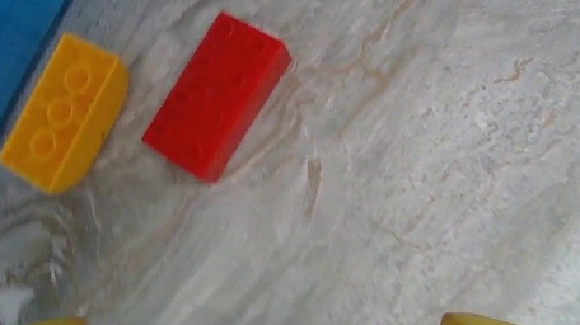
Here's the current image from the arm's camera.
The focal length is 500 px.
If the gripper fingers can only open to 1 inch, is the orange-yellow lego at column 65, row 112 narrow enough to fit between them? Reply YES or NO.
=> NO
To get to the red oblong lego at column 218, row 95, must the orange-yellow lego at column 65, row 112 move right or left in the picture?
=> right
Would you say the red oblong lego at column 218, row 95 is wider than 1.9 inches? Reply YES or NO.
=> NO
